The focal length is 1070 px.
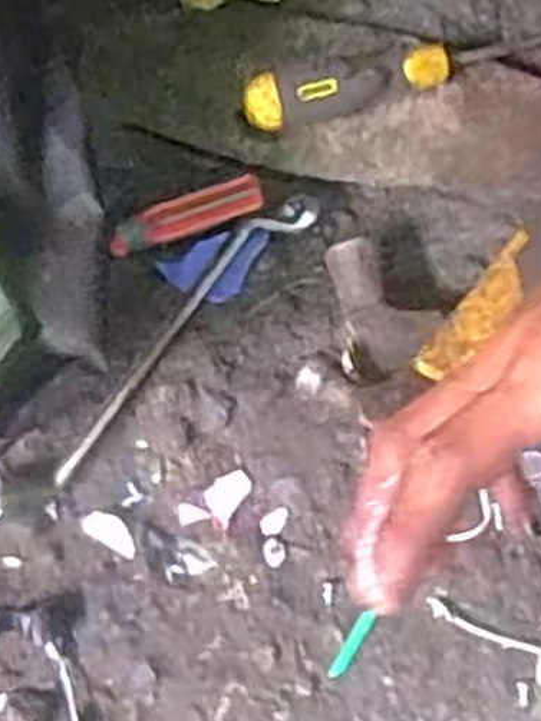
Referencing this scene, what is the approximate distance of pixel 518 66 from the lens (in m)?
0.605

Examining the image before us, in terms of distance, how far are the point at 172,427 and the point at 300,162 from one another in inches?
6.31

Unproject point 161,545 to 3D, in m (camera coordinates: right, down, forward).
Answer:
(-0.055, 0.093, 0.534)

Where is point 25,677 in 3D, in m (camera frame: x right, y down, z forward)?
(-0.119, 0.154, 0.507)

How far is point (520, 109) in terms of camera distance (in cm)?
59.7

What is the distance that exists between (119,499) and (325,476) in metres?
0.105

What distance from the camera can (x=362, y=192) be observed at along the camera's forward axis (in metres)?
0.586

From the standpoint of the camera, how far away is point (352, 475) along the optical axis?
542 millimetres

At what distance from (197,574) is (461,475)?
0.846 feet

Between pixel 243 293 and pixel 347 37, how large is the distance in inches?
6.34

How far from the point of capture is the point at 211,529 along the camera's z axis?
0.537 metres

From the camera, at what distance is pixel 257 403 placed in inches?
21.68

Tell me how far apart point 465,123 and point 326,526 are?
9.12 inches

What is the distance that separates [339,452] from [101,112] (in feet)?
0.741

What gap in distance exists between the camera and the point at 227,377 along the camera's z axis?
1.816 feet

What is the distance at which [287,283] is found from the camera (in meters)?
0.572

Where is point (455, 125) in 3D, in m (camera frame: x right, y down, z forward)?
(0.099, -0.127, 0.594)

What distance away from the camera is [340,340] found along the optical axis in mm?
564
